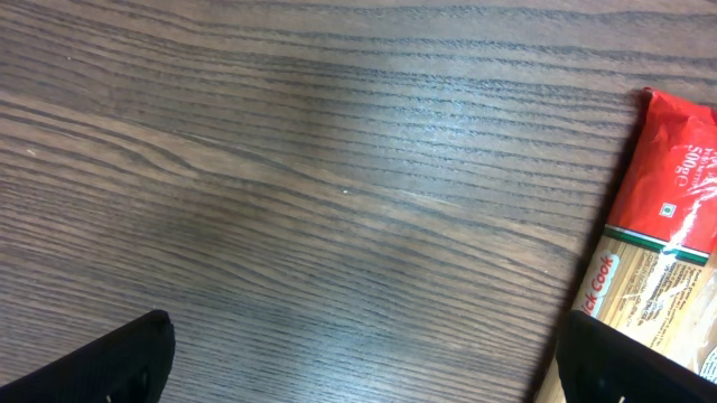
- Left of the end effector or right of it, where's the pasta package?
A. left
B. right
- B.
